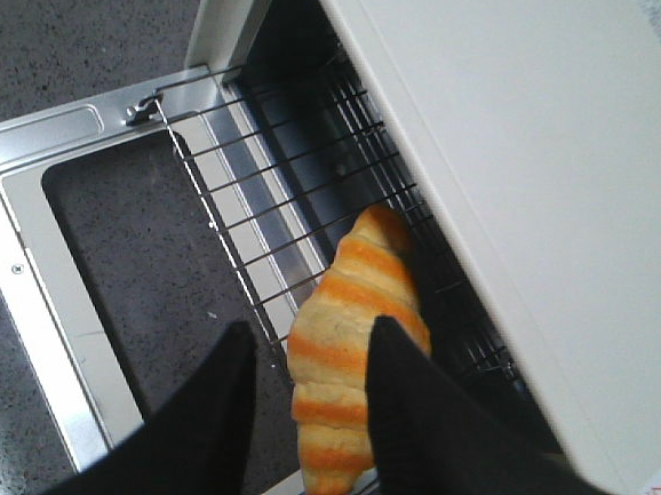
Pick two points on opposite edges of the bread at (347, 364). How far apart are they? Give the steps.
Physical size ≈ 12.6 cm
Edges: (300, 460), (410, 238)
Size in pixels = sqrt((410 - 300)^2 + (460 - 238)^2) = 248 px
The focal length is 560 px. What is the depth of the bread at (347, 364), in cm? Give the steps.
Depth = focal length * physical size / size in pixels = 560 * 12.6 / 248 = 28.5 cm
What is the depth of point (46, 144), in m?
0.322
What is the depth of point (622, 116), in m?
0.259
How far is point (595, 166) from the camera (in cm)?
24.2
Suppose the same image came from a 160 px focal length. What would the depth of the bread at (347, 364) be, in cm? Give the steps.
Depth = focal length * physical size / size in pixels = 160 * 12.6 / 248 = 8.1 cm
